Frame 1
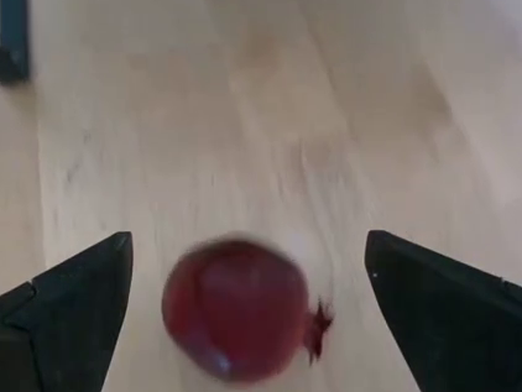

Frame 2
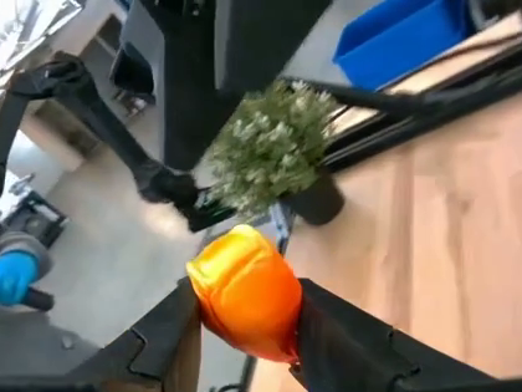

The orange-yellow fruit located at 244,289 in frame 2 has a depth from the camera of 3.6 inches.
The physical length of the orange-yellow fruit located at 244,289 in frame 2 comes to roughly 1.4 inches.
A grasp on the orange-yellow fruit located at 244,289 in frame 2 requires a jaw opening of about 0.9 inches.
